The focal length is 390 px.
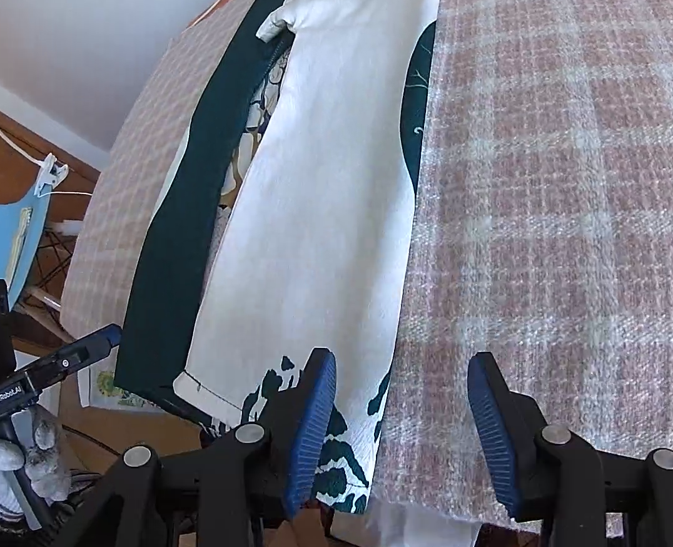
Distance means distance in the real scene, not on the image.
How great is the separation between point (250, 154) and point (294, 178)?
0.207 feet

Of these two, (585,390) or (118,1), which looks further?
(118,1)

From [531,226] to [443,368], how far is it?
0.064 meters

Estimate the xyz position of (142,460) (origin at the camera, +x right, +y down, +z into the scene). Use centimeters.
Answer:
(-4.4, 4.0, 7.0)

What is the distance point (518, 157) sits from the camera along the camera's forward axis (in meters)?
0.145

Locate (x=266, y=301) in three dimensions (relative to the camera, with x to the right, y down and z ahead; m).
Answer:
(-0.037, 0.015, 0.202)

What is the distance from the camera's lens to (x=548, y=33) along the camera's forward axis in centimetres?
15.3

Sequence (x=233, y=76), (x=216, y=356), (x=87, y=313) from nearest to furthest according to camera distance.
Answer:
(x=216, y=356) < (x=233, y=76) < (x=87, y=313)

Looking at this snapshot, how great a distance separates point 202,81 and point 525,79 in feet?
1.235

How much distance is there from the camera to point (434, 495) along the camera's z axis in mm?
124

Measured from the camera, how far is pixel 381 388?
15.0 centimetres

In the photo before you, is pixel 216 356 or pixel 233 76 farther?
pixel 233 76

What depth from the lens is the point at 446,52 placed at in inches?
7.41

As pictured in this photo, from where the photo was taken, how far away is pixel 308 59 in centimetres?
25.0

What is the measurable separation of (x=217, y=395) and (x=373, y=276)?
0.371 ft

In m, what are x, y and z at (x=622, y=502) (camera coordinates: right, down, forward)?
(0.058, 0.050, 0.054)

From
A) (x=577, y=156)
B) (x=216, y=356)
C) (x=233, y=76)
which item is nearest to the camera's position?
(x=577, y=156)

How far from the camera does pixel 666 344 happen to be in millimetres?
93

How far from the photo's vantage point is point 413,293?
0.154 metres

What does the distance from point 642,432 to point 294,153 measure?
0.735 ft

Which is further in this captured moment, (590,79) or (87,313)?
(87,313)

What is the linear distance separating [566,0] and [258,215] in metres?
0.228

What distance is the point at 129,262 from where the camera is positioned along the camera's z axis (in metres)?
0.345
